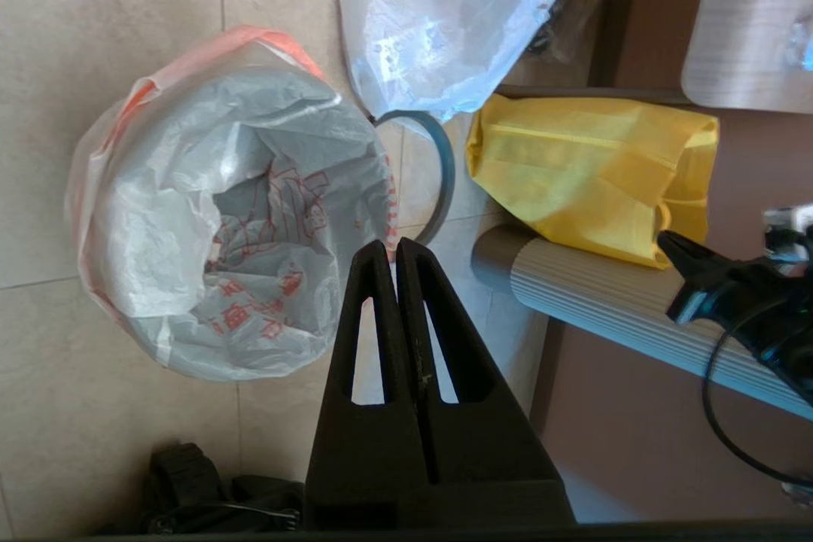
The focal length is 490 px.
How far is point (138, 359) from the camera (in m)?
0.635
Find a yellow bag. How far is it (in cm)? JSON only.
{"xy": [594, 164], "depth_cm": 70.7}
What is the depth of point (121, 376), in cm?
62.6
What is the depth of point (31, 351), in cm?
55.6
